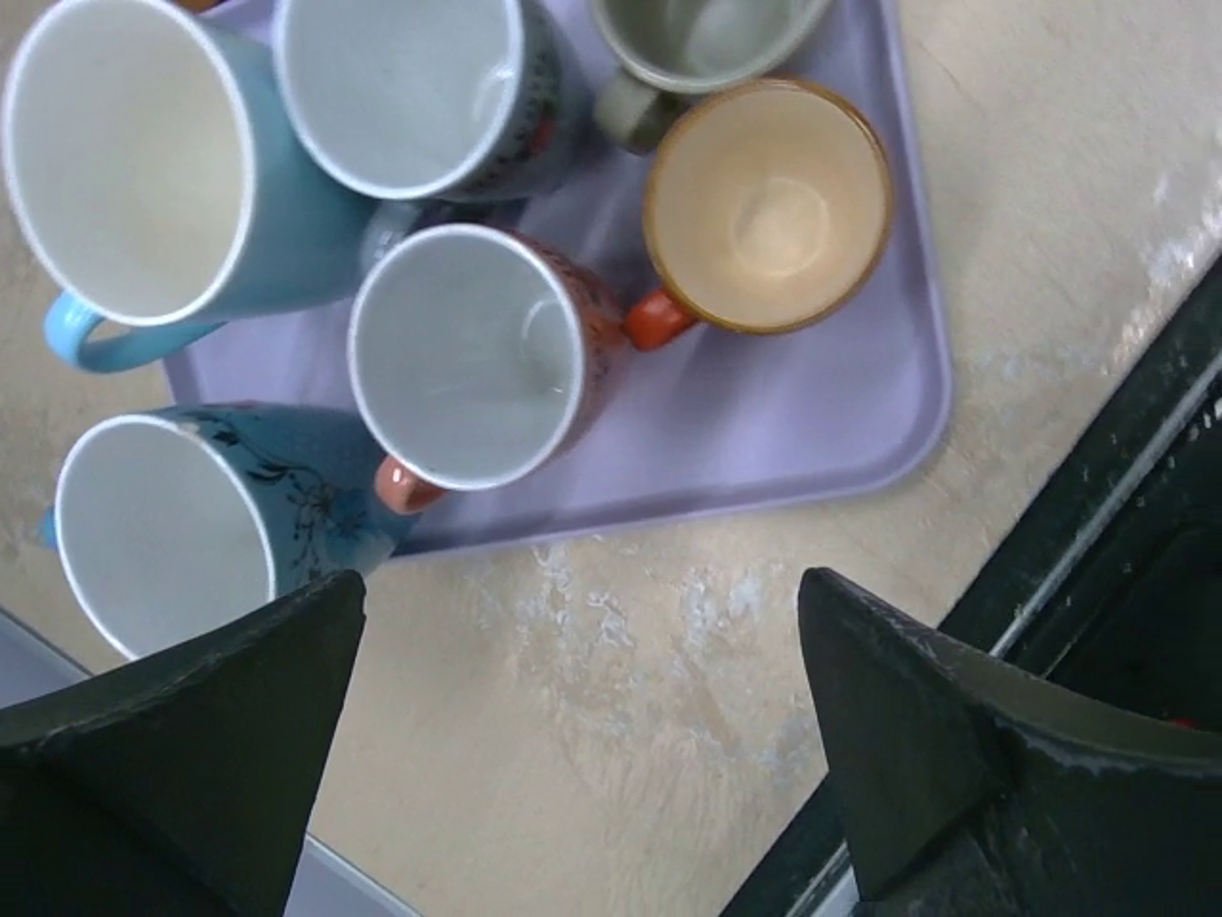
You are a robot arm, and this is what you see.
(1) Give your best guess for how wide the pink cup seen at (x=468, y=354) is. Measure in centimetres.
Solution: About 6.7 centimetres
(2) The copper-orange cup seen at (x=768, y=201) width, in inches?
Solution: About 2.5 inches
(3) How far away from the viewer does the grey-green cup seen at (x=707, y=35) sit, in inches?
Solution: About 9.5 inches
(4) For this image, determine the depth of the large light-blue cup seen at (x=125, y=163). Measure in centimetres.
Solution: About 21.9 centimetres
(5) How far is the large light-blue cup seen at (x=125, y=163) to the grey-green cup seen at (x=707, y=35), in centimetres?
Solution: About 18.5 centimetres
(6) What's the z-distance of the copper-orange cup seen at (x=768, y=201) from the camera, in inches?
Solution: About 9.5 inches
